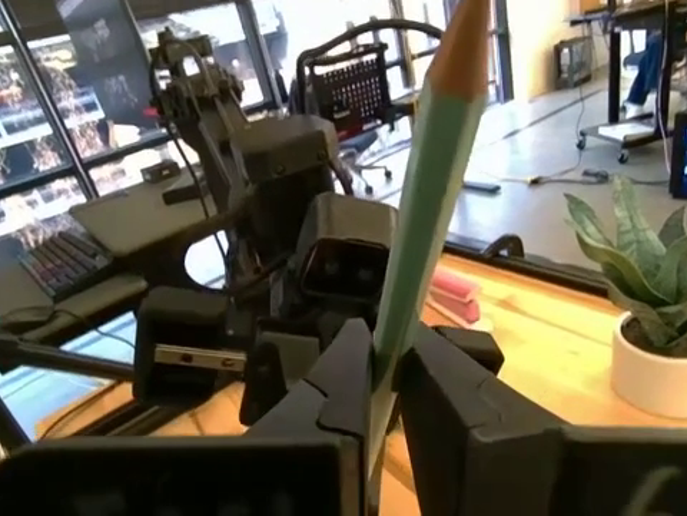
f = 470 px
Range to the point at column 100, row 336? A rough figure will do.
921mm
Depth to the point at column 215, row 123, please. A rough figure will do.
434mm
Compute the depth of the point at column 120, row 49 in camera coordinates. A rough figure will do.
1127mm
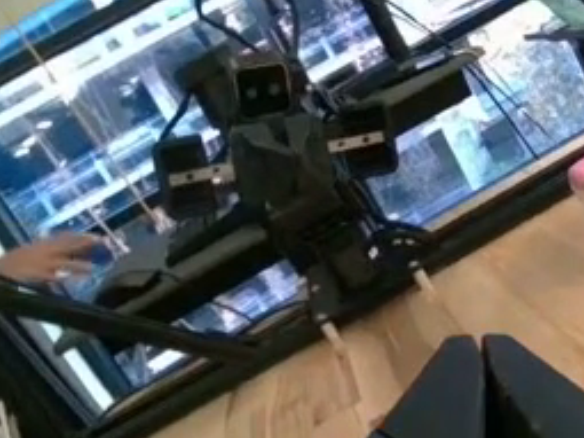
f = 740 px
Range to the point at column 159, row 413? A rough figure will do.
782mm
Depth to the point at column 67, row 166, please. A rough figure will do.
3829mm
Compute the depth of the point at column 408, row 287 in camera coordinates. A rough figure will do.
753mm
